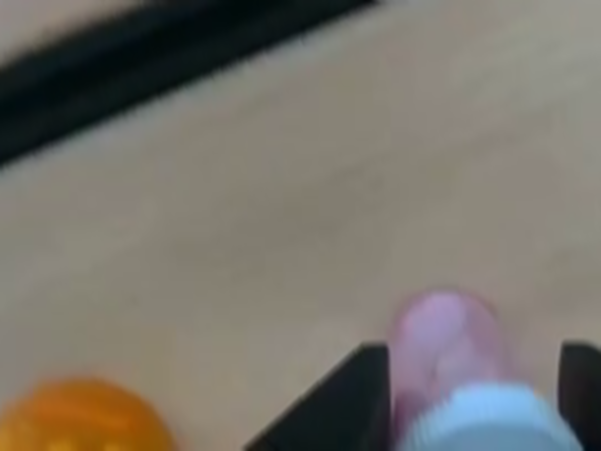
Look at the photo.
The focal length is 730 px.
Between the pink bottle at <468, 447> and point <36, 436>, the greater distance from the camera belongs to point <36, 436>.
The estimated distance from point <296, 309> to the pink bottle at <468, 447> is 68 mm.
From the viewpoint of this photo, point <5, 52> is 170 mm away.
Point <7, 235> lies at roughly 146 mm from the camera.
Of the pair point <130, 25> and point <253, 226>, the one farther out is point <130, 25>.
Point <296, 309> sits 143 mm from the camera.
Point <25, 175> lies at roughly 144 mm from the camera.
